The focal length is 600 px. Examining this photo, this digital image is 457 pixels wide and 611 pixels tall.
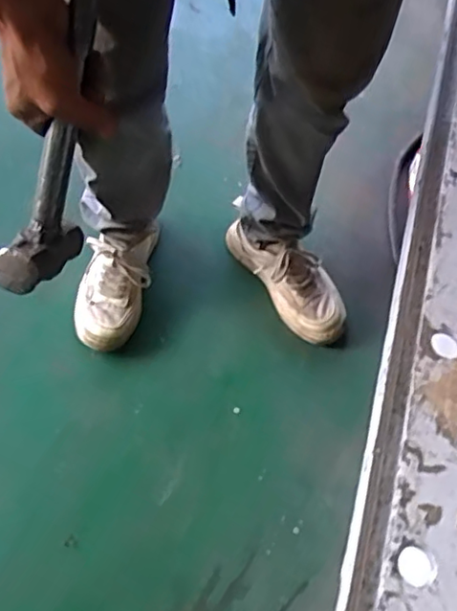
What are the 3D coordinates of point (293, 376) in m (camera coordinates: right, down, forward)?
(0.107, 0.115, 0.983)

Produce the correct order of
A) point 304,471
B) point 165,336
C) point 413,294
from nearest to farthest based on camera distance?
point 413,294
point 304,471
point 165,336

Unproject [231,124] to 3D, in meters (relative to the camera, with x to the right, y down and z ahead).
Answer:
(0.007, -0.347, 1.136)

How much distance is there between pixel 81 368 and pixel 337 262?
1.588 feet

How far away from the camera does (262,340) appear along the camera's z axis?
1007 millimetres

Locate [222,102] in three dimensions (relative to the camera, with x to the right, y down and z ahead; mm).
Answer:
(-14, -447, 1303)

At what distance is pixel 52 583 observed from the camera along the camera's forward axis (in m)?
0.85

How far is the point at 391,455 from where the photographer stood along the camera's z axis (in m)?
0.49

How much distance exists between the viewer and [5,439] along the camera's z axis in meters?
0.97

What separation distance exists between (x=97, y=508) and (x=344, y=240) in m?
0.63

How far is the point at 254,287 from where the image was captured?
104.7 centimetres

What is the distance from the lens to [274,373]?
0.99m

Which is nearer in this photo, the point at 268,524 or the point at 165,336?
the point at 268,524

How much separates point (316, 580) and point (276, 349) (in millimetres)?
347

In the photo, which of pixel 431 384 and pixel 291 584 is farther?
pixel 291 584

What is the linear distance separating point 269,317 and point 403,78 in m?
0.63

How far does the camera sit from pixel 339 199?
46.11 inches

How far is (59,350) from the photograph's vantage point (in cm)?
103.9

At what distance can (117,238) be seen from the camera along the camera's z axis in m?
0.94

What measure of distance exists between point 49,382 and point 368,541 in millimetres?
683

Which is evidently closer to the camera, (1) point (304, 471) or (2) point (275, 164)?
(2) point (275, 164)

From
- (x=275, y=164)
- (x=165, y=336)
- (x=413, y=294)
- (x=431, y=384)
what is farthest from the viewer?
(x=165, y=336)

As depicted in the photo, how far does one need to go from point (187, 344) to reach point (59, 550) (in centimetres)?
35.3
